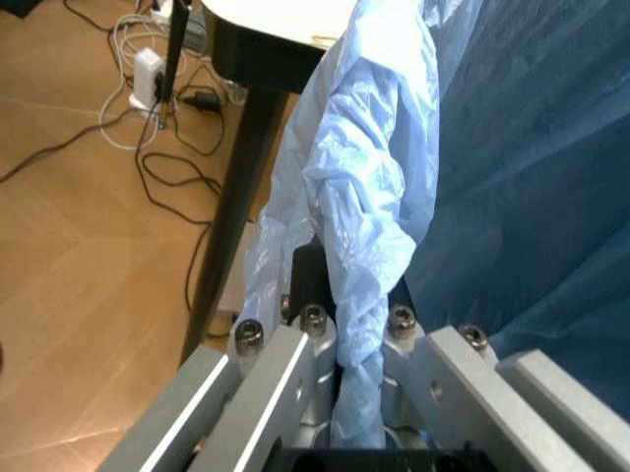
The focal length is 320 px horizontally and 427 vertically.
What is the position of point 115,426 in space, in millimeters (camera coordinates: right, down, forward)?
(-445, 313, 712)

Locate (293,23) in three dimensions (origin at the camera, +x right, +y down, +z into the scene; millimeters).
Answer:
(-15, -122, 239)

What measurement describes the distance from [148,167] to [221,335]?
0.506 m

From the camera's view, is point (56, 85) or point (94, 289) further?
point (56, 85)

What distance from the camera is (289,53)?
0.255m

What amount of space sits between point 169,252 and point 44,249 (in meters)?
0.297

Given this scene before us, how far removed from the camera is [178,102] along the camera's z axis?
1.241m

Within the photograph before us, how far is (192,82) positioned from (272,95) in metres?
1.137

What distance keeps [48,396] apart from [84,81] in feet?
2.700

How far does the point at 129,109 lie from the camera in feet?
3.706

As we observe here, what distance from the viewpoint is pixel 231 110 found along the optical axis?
1347 mm

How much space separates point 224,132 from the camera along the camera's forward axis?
1.269 meters

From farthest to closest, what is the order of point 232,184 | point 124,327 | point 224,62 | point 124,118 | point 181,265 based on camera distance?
point 124,118, point 181,265, point 124,327, point 232,184, point 224,62

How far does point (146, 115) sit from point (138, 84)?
0.086 metres

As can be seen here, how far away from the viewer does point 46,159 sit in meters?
0.925

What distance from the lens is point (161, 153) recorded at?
3.604 feet

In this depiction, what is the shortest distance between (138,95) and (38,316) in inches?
24.97

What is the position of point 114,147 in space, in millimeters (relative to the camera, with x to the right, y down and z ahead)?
(-651, -228, 1036)

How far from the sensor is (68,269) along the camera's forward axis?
81.8cm

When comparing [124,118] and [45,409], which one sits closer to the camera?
[45,409]

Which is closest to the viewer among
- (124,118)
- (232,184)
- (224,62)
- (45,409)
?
(224,62)

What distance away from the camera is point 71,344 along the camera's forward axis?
0.747 meters
